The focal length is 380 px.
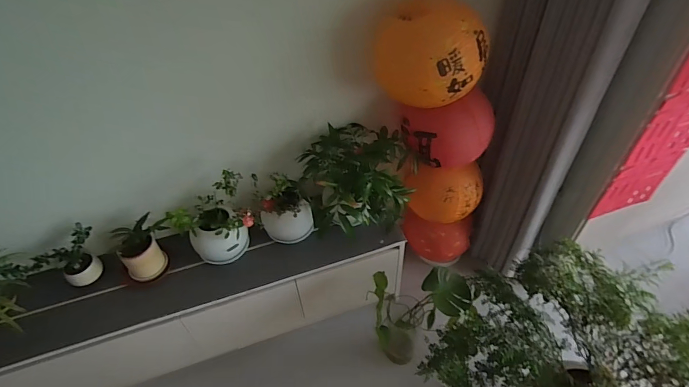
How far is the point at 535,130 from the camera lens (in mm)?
1240

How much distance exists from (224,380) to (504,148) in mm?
1157

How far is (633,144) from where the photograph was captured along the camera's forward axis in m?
1.097

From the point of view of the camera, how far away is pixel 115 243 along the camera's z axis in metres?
1.212

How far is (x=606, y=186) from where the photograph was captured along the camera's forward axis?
48.54 inches

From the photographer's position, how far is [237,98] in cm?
136.9

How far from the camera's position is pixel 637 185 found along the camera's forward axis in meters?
1.265

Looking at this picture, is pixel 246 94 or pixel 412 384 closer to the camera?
pixel 412 384

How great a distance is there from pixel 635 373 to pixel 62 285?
68.68 inches

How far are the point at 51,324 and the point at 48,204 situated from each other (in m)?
0.391

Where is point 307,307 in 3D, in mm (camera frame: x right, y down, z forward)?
(-134, 419, 1408)

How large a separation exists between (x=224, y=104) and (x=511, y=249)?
121.2cm

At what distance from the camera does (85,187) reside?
1.223 meters

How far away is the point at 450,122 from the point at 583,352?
0.717m

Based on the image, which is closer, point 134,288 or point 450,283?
point 450,283

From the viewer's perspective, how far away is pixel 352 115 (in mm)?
1540

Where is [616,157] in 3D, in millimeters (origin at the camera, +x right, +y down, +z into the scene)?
(808, -106, 1139)

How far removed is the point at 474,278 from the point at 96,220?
4.000 feet

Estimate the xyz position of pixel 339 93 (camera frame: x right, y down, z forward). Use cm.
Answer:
(-1.8, -39.6, 151.9)

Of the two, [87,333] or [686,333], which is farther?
[87,333]

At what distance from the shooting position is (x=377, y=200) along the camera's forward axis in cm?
121.1
